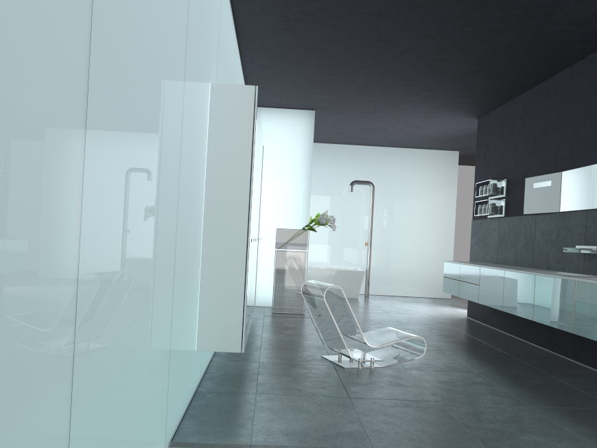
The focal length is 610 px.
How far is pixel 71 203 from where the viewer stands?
174cm

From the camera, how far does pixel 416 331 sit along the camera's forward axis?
30.8 feet

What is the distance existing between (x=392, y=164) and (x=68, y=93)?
14211 millimetres

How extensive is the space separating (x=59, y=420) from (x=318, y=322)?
513cm

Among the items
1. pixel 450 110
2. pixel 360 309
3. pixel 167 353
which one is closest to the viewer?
pixel 167 353

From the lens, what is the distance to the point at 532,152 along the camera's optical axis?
9.15 meters

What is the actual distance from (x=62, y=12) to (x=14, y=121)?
42 cm

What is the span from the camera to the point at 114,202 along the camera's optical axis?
7.21 ft

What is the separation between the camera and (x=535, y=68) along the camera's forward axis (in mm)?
8275

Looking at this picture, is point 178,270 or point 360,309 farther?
point 360,309

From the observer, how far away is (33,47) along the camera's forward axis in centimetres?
142

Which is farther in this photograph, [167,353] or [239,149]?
[239,149]

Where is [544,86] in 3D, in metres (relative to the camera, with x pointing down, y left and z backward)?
(-1.98, -3.54, -8.87)

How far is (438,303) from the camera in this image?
555 inches

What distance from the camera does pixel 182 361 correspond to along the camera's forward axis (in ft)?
13.8

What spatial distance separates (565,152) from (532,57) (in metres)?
1.32

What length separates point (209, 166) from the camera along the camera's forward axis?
503 centimetres

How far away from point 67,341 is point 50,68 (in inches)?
30.1

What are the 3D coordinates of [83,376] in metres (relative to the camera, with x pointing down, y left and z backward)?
(0.49, 0.69, -1.92)

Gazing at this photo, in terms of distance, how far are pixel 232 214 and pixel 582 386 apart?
13.0 feet

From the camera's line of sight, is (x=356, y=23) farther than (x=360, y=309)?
No

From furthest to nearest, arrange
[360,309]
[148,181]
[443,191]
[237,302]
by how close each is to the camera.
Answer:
[443,191] → [360,309] → [237,302] → [148,181]

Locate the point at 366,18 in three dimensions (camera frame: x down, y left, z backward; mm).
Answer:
(-2257, -751, -6770)
